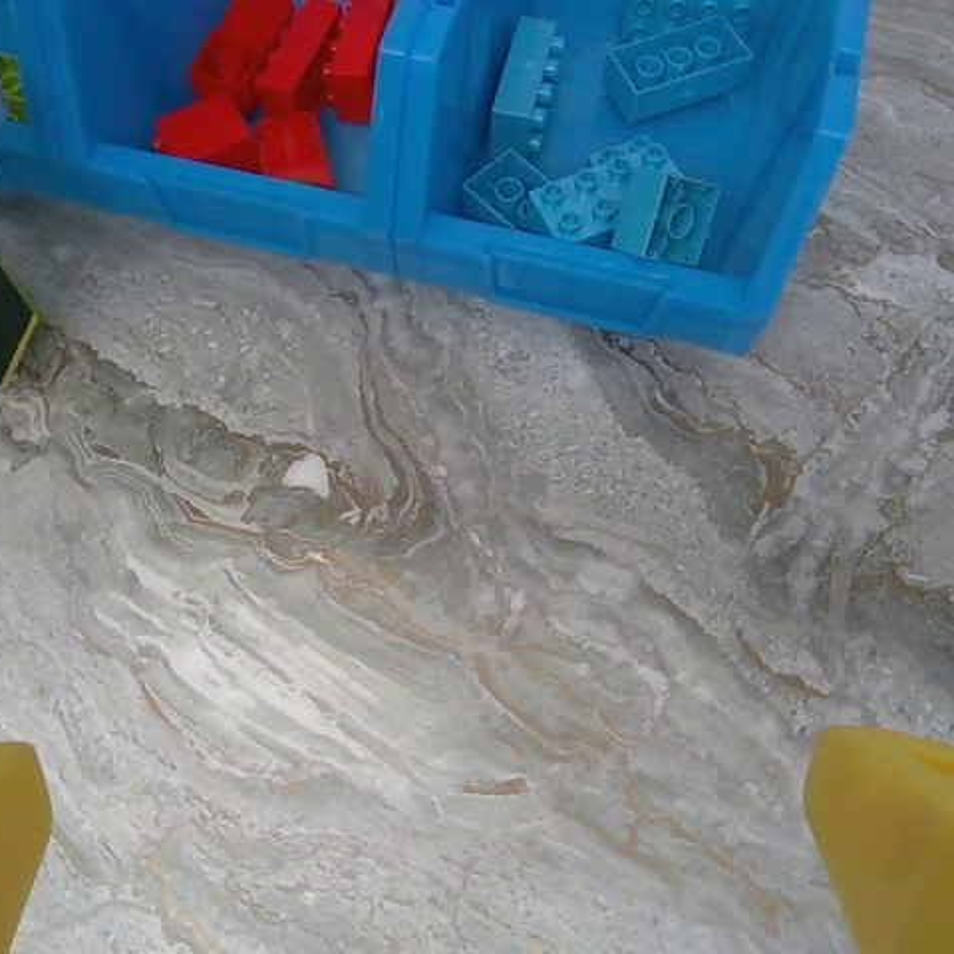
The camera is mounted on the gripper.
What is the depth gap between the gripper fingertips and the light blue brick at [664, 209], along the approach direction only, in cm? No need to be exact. 25 centimeters in the pointing direction.
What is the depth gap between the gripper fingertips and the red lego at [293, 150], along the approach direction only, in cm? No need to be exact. 34 centimeters in the pointing direction.
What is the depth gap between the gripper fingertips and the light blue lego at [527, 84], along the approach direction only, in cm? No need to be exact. 34 centimeters in the pointing direction.
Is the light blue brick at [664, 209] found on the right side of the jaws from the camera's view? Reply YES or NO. YES
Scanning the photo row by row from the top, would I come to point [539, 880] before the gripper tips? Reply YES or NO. NO.
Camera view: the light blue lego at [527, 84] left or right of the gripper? From what I can see, right.
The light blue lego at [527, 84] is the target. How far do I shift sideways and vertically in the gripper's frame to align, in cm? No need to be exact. Shift 5 centimeters to the right and 8 centimeters up.
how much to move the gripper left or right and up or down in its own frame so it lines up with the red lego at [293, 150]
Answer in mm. The in-plane displacement from the gripper axis to the red lego at [293, 150] amounts to 60 millimeters to the left and 56 millimeters up.
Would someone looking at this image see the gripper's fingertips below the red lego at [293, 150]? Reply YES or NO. YES.
